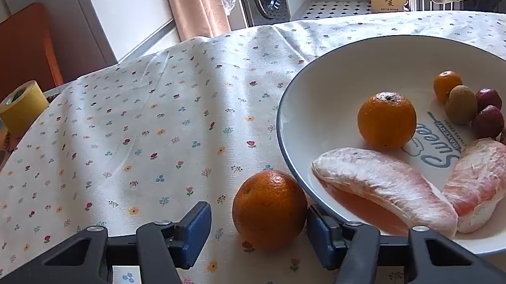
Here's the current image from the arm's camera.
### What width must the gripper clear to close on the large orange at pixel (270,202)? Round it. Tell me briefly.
Looks like 4 centimetres.

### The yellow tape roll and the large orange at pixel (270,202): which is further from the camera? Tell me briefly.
That would be the yellow tape roll.

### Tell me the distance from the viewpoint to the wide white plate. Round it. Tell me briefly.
Approximately 21 centimetres.

